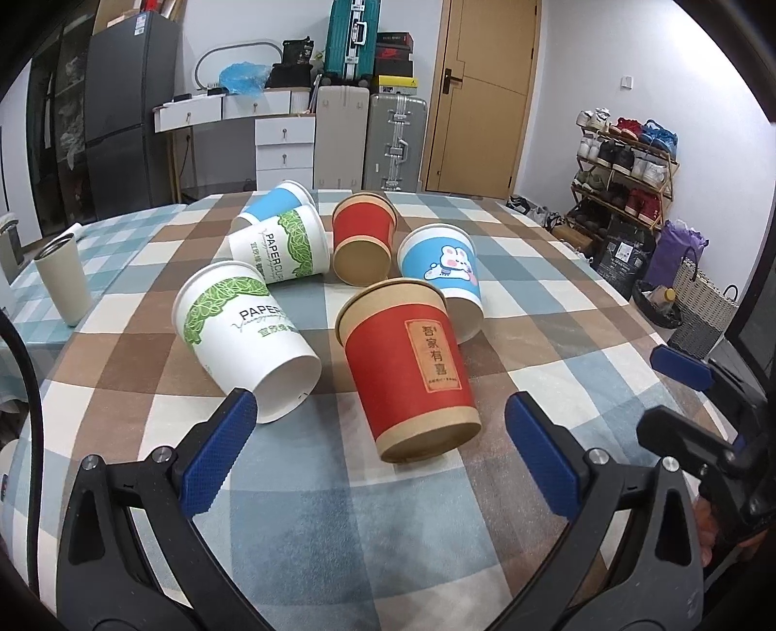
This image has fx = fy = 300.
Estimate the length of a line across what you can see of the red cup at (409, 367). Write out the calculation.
True size ~ 6.2 cm
Edge pixels: (355, 387), (459, 350)
Apparent size = sqrt((459 - 355)**2 + (387 - 350)**2) = 110 px
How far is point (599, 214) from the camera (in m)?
1.772
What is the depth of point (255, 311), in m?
0.172
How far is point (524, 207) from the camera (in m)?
2.684
